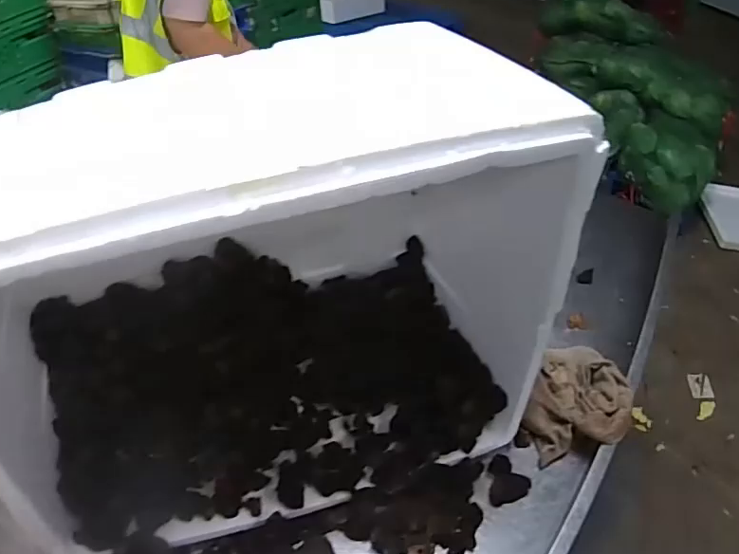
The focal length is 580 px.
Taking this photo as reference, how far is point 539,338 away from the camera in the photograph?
605 mm

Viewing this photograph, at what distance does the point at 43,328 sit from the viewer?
650 mm

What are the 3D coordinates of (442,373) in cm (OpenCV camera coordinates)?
(9.8, 12.1, 74.2)

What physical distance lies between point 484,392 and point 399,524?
18.7cm

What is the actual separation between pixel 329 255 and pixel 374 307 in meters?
0.094

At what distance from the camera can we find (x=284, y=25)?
9.900 ft

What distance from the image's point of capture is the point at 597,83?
2.677 metres

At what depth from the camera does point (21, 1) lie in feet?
5.153

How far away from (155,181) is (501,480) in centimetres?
56.7

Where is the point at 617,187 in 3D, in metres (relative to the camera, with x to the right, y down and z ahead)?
(1.138, -0.382, 2.431)

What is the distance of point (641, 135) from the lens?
2.366 meters

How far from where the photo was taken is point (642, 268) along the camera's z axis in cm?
111.0

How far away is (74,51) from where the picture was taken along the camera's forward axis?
1.589 m

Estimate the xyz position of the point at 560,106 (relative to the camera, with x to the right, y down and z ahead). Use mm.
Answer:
(169, -138, 462)

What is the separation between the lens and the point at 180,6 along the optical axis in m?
1.148
